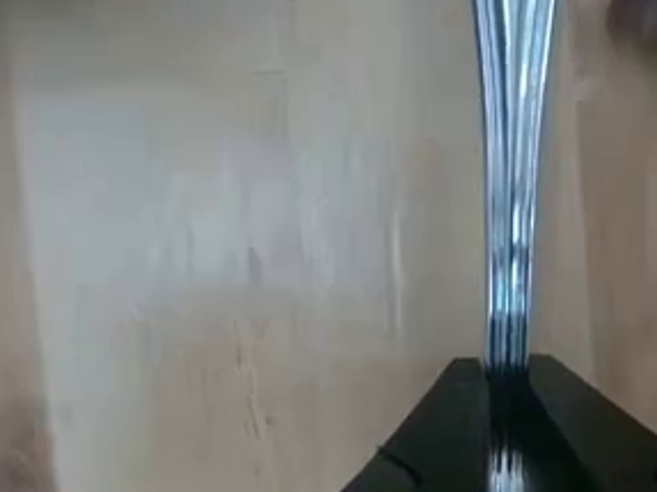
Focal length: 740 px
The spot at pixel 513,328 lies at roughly 105mm from the camera.
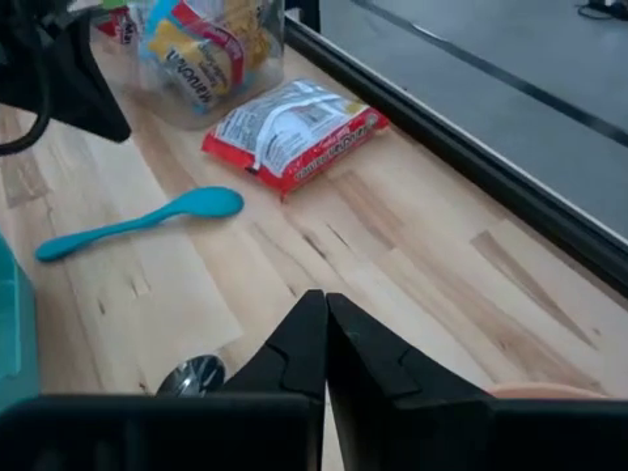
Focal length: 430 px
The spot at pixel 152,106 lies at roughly 451mm from the camera.
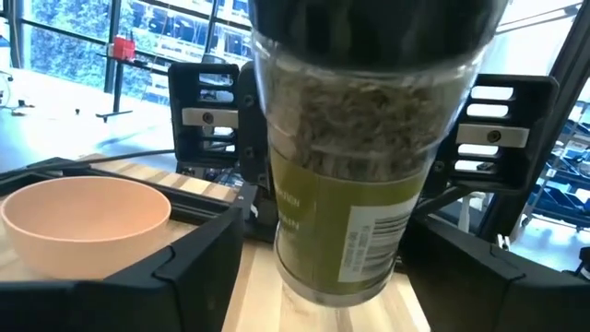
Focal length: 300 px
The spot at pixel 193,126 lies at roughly 167mm from the camera.
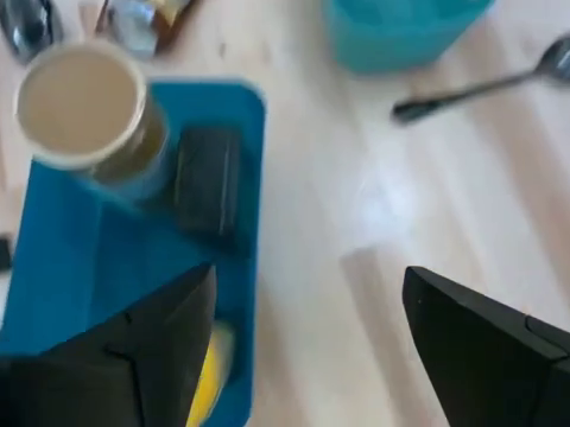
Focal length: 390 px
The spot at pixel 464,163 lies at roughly 275mm from the camera.
